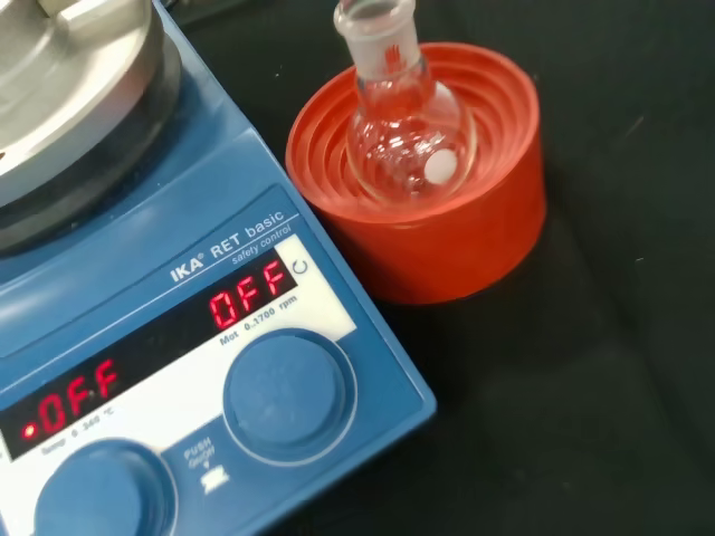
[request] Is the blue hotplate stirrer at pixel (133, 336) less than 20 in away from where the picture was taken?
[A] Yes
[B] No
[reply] [A]
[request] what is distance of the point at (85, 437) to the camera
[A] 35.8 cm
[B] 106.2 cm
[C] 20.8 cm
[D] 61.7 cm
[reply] [C]
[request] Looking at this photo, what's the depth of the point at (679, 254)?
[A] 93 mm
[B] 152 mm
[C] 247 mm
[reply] [C]
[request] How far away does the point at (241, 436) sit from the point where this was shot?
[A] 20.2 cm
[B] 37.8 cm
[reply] [A]
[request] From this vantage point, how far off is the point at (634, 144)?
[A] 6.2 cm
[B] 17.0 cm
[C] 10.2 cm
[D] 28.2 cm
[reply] [D]
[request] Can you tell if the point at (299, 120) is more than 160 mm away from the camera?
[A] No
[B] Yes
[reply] [B]
